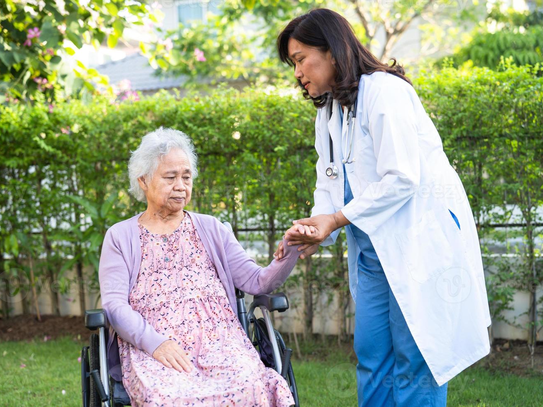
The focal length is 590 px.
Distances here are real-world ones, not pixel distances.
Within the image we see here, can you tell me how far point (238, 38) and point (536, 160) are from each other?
34.2 ft

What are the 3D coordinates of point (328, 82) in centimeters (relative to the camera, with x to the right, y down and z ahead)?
(22, -47, 228)

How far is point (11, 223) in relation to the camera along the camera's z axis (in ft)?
16.9

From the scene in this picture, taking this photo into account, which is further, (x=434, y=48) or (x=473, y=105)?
(x=434, y=48)

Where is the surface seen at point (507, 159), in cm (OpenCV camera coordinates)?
(154, -29, 387)

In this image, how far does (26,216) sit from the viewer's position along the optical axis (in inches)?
202

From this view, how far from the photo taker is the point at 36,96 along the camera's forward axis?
530 cm

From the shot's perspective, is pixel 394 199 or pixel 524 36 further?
pixel 524 36

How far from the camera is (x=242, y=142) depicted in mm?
4462

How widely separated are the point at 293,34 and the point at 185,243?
1024mm

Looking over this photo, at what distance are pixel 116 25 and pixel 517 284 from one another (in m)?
3.61

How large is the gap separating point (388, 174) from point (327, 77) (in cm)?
48

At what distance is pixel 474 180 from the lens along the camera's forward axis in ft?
13.0

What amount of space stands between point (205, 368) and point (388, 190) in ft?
3.21

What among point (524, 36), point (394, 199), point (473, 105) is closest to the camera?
point (394, 199)

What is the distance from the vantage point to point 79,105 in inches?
194

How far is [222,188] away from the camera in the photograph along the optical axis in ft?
15.1

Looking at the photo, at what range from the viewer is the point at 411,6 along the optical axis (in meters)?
12.0

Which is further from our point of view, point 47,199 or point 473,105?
point 47,199

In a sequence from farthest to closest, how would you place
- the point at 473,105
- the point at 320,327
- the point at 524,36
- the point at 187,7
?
the point at 187,7, the point at 524,36, the point at 320,327, the point at 473,105

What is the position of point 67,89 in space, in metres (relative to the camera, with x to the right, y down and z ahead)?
(-1.77, -0.99, 5.11)

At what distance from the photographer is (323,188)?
7.97 feet

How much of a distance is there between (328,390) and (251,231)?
1.48m
